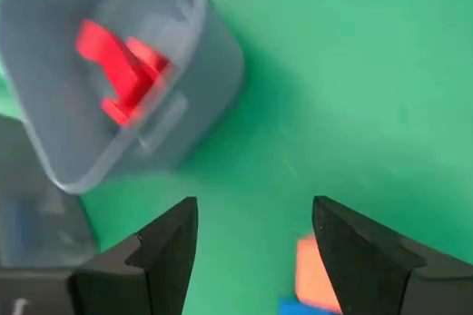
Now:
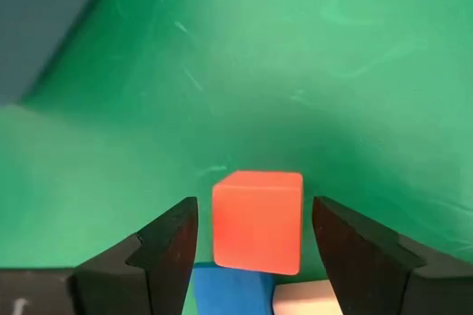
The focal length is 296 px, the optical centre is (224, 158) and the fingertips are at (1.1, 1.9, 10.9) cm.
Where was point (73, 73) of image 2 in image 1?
[209, 155]
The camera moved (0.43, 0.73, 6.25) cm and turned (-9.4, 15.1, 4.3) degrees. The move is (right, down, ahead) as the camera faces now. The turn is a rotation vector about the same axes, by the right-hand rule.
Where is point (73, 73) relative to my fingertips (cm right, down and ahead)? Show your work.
In image 1: (209, 155)
Lens distortion: small
With the camera's turn undone = (209, 155) rotated by (9.4, -15.1, -4.3) degrees = (125, 109)
Disparity in x = 125 - 73 = 52 px
Pixels from centre = 125 - 224 = -99 px
Depth = (focal length · move right - pixels from centre · move ahead) / disparity = (296 · 0.43 - (-99) · 6.25) / 52 = (127.28 - (-618.75)) / 52 = 746.03 / 52 = 14.3 cm
Right of the camera = (x - centre x) · depth / focal length = (73 - 224) · 14.3 / 296 = -7.3 cm
Down from the camera = (y - centre y) · depth / focal length = (73 - 158) · 14.3 / 296 = -4.1 cm
Offset = (right, down, depth) - fingertips = (-7.3, -4.1, 14.3) - (1.1, 1.9, 10.9) = (-8.4, -6.0, 3.4) cm
Between the fingers? no
